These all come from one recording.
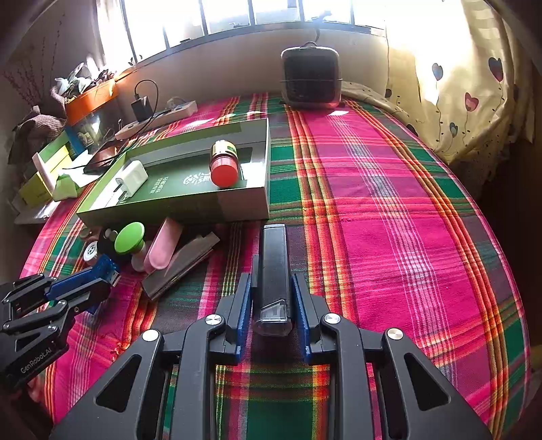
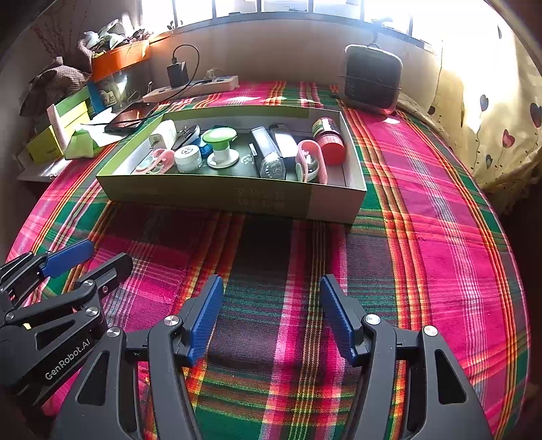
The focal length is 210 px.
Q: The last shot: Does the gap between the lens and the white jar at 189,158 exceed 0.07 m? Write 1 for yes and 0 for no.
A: 1
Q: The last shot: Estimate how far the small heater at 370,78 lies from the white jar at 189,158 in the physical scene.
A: 0.340 m
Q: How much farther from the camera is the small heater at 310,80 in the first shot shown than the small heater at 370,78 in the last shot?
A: 0.043 m
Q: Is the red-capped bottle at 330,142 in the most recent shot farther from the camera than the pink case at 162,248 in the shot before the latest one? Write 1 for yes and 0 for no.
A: 1
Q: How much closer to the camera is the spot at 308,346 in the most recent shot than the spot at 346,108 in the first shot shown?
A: 0.262 m
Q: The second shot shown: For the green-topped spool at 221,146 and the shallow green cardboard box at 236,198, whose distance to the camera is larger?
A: the green-topped spool
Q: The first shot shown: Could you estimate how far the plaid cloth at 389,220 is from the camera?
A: 0.161 m
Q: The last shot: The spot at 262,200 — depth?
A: 0.147 m
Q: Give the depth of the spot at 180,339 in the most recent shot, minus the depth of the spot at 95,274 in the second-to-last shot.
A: -0.065 m
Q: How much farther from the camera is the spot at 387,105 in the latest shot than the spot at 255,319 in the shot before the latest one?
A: 0.198 m
